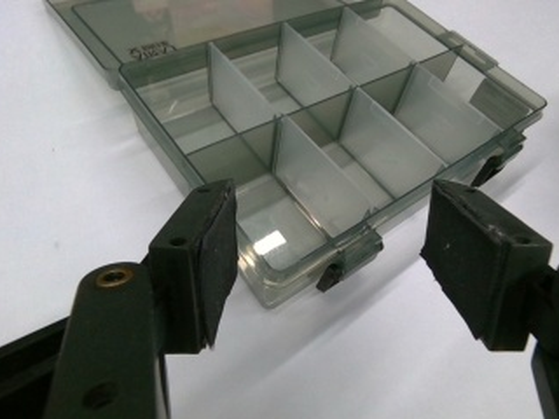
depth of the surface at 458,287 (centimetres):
9
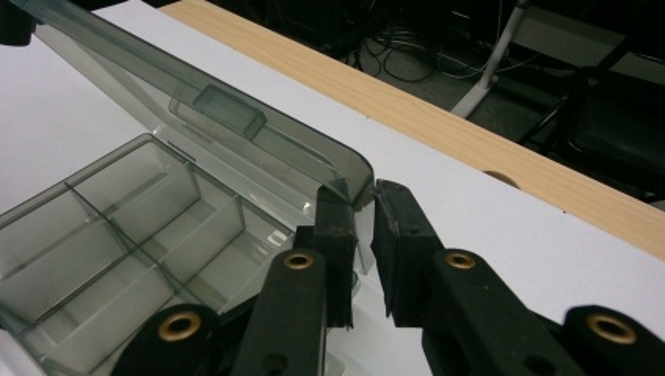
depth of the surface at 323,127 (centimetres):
34
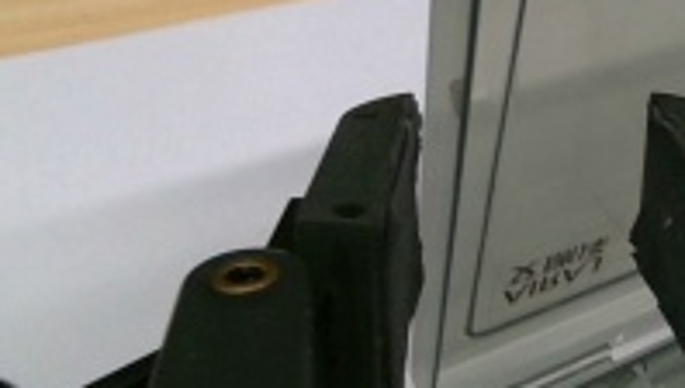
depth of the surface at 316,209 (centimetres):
8
